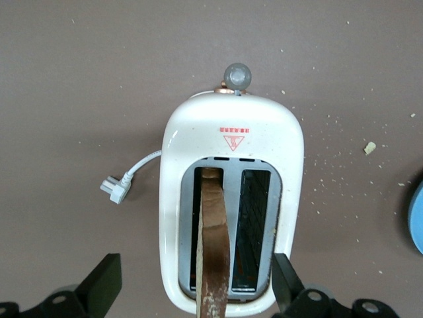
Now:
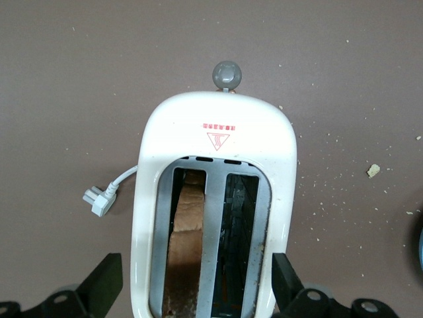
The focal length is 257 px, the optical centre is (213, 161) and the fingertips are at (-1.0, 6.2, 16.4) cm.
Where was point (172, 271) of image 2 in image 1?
[208, 263]
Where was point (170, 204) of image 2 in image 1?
[193, 198]
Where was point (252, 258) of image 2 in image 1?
[266, 239]
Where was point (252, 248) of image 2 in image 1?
[265, 231]
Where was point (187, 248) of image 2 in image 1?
[217, 243]
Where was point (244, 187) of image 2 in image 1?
[254, 175]
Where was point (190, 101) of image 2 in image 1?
[207, 106]
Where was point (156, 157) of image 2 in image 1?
[178, 160]
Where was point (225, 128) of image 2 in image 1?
[240, 130]
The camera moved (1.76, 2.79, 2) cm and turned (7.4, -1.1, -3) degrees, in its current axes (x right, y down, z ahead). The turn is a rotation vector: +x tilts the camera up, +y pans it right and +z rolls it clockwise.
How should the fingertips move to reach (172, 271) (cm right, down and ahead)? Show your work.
Same point in image 1: (208, 263)
Lens distortion: small
Without the rotation = (208, 263) rotated by (-7.4, 1.1, 3) degrees = (206, 303)
Disparity in x = 206 - 172 = 34 px
Pixels from centre = 206 - 213 = -7 px
Depth = (focal length * move right - pixels from centre * move ahead) / disparity = (257 * 1.76 - (-7) * 2) / 34 = (452.32 - (-14)) / 34 = 466.32 / 34 = 13.7 cm
Right of the camera = (x - centre x) * depth / focal length = (172 - 213) * 13.7 / 257 = -2.2 cm
Down from the camera = (y - centre y) * depth / focal length = (271 - 161) * 13.7 / 257 = 5.9 cm
Offset = (right, down, depth) - fingertips = (-2.2, 5.9, 13.7) - (-1.0, 6.2, 16.4) = (-1.2, -0.3, -2.7) cm
Would the fingertips close on that exact spot? maybe
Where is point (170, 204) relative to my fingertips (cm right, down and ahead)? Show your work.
Same point in image 1: (193, 198)
Lens distortion: small
Without the rotation = (193, 198) rotated by (-7.4, 1.1, 3) degrees = (195, 232)
Disparity in y = 232 - 204 = 28 px
Pixels from centre = 232 - 161 = 71 px
Depth = (focal length * move down - pixels from centre * move ahead) / disparity = (257 * 2.79 - 71 * 2) / 28 = (717.03 - 142) / 28 = 575.03 / 28 = 20.5 cm
Right of the camera = (x - centre x) * depth / focal length = (170 - 213) * 20.5 / 257 = -3.4 cm
Down from the camera = (y - centre y) * depth / focal length = (204 - 161) * 20.5 / 257 = 3.4 cm
Offset = (right, down, depth) - fingertips = (-3.4, 3.4, 20.5) - (-1.0, 6.2, 16.4) = (-2.4, -2.8, 4.1) cm
Would the fingertips close on that exact spot? no
